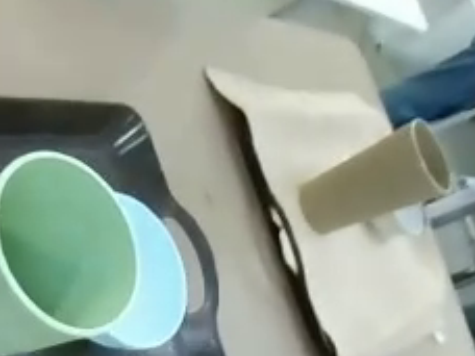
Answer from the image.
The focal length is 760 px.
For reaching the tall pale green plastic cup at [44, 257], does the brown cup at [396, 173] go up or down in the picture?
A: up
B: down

B

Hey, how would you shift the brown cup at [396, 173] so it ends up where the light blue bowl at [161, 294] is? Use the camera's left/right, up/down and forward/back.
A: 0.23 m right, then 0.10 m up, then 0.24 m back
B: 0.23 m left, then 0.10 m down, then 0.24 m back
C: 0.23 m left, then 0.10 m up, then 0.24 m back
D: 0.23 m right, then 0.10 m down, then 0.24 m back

B

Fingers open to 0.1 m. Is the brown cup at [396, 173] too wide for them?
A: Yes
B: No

B

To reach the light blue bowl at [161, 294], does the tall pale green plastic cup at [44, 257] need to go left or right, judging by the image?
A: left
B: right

B

